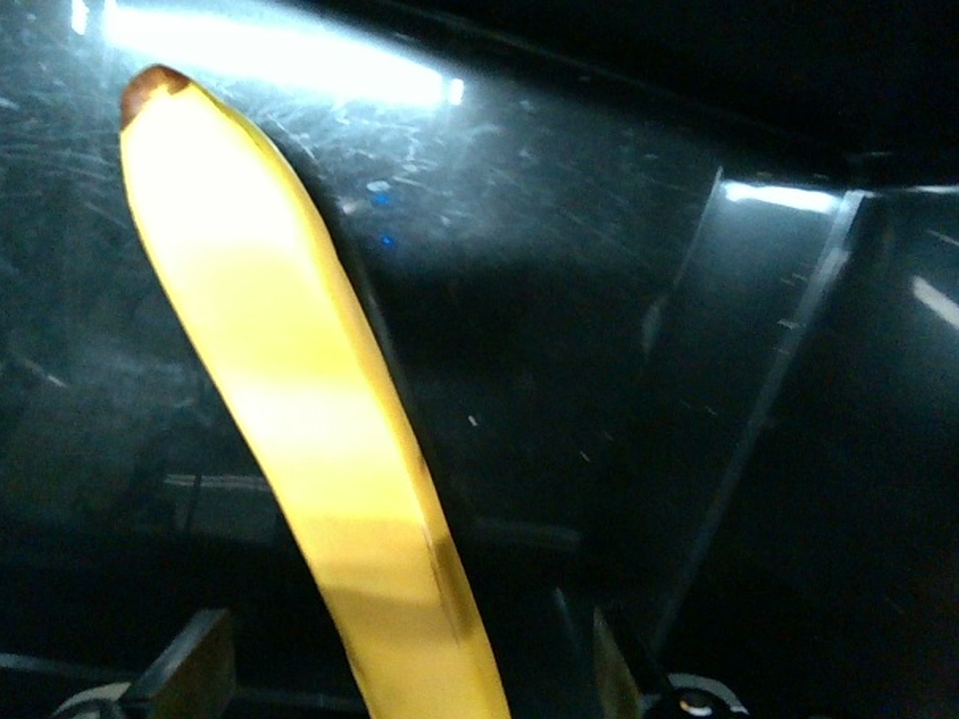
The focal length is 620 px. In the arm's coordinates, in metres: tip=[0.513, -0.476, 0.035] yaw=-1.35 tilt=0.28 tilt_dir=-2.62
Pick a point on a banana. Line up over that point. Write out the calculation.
Banana: at (315, 427)
Spot straight below the gripper: (416, 599)
Offset right in the image: about -0.023 m
Offset up in the image: about 0.053 m
Image right, in the arm's axes = (cos(yaw), sin(yaw)) = (cos(-1.35), sin(-1.35)) = (0.219, -0.976)
Image up, in the arm's axes = (-sin(yaw), cos(yaw)) = (0.976, 0.219)
Move = offset right * image right + offset up * image up = -0.023 * (0.219, -0.976) + 0.053 * (0.976, 0.219) = (0.047, 0.034) m
New position = tip + move = (0.513, -0.476) + (0.047, 0.034) = (0.560, -0.442) m
Distance to move = sqrt(0.047^2 + 0.034^2) = 0.058 m
Lined up before moving (within 0.02 m)? 0.058 >= 0.02, so no
